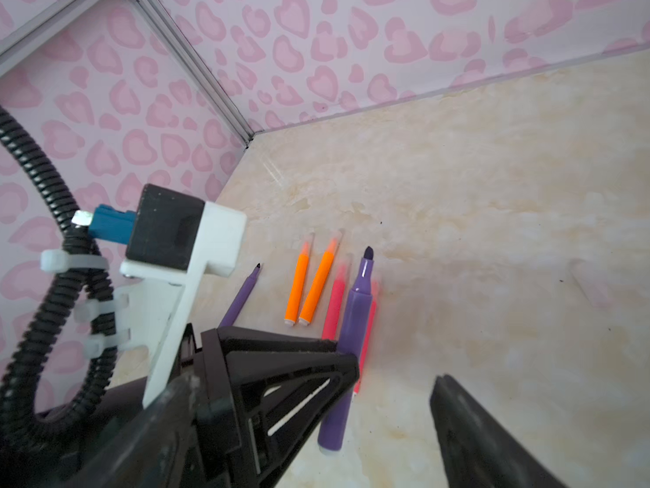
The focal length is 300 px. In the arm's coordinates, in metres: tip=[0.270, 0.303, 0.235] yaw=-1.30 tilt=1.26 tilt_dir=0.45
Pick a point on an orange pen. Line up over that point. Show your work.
Orange pen: pixel (301, 266)
Where the gripper would land: (446, 466)
Gap right in the picture: about -0.130 m
Gap up in the picture: about 0.221 m
Picture right, in the arm's axes = (cos(yaw), sin(yaw)) = (cos(-1.30), sin(-1.30)) = (0.267, -0.964)
Picture up, in the arm's axes = (-sin(yaw), cos(yaw)) = (0.964, 0.267)
Move = gap right * picture right + gap up * picture up = -0.130 * (0.267, -0.964) + 0.221 * (0.964, 0.267) = (0.178, 0.184) m
Goal = tip + move = (0.270, 0.303) + (0.178, 0.184) = (0.448, 0.487) m
Distance to move = sqrt(0.178^2 + 0.184^2) = 0.256 m
Lined up already (within 0.02 m)? 0.256 >= 0.02, so no
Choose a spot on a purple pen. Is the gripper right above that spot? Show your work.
Purple pen: pixel (354, 324)
Where the gripper would land: (446, 466)
Gap right in the picture: about -0.007 m
Gap up in the picture: about 0.053 m
Picture right, in the arm's axes = (cos(yaw), sin(yaw)) = (cos(-1.30), sin(-1.30)) = (0.267, -0.964)
Picture up, in the arm's axes = (-sin(yaw), cos(yaw)) = (0.964, 0.267)
Move = gap right * picture right + gap up * picture up = -0.007 * (0.267, -0.964) + 0.053 * (0.964, 0.267) = (0.049, 0.021) m
Goal = tip + move = (0.270, 0.303) + (0.049, 0.021) = (0.319, 0.324) m
Distance to move = sqrt(0.049^2 + 0.021^2) = 0.053 m
Lined up (within 0.02 m)? 0.053 >= 0.02, so no
